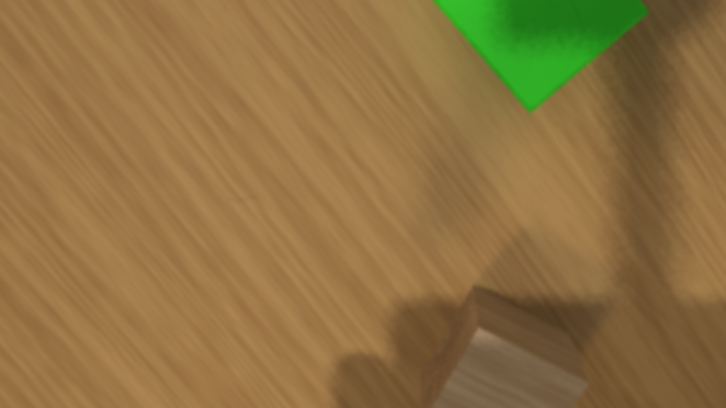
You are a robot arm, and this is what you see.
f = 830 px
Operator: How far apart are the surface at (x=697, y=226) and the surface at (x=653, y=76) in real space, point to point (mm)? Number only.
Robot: 46
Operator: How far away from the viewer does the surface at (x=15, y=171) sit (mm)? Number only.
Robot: 246
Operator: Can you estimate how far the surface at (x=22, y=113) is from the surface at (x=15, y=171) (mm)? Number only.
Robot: 17
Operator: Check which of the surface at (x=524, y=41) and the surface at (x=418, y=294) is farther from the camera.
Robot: surface at (x=418, y=294)
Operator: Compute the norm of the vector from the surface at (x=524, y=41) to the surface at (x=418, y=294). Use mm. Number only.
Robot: 83
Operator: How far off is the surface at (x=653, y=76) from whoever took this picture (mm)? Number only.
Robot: 223
